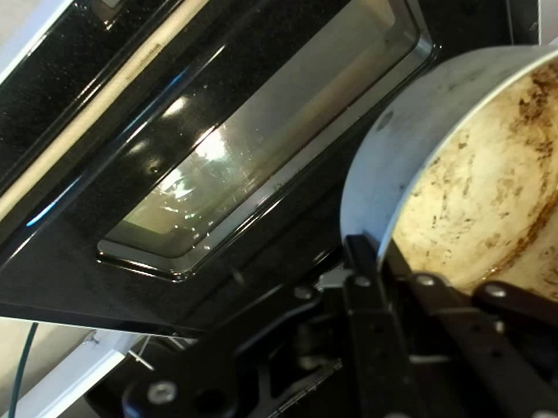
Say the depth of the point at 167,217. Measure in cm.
52.9
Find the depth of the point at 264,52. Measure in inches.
13.9
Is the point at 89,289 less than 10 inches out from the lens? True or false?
false
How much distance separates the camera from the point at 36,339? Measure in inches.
44.8
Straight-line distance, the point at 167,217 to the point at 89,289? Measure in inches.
4.7
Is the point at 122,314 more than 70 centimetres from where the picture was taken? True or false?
false
